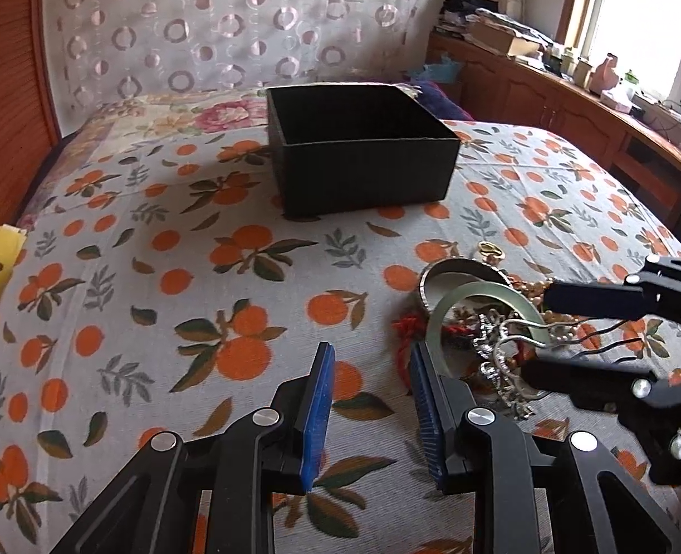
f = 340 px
Give me the range from the camera to the point at (x=605, y=257). Give it in cm. Answer in JSON. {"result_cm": 23.1}
Give me the range from the camera to the point at (x=380, y=380). Give it in cm. Answer in JSON. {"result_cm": 15.7}
Give me the range from the camera to the point at (x=322, y=251). Give it in cm. Answer in JSON. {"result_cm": 21.4}
Give me the range from the camera to the point at (x=129, y=392). Give it in cm. Answer in JSON. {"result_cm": 14.0}
Give me the range from the camera to the point at (x=623, y=121). Give it in cm. Answer in JSON. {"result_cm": 86.8}
